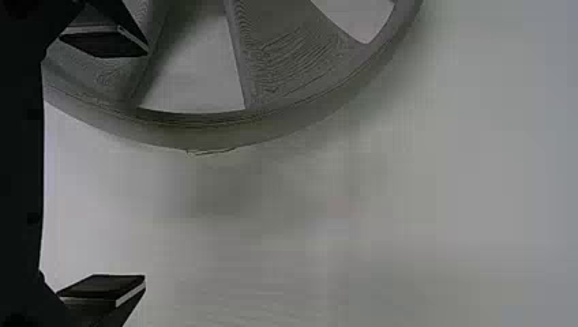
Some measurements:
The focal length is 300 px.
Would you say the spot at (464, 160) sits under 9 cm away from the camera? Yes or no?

no

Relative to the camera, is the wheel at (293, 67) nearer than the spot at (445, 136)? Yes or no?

yes

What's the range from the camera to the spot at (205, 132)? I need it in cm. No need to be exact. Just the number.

15

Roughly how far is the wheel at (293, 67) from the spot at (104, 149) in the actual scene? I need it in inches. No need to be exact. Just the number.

5

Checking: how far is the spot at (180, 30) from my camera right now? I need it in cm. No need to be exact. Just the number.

20

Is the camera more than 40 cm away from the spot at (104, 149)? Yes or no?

no

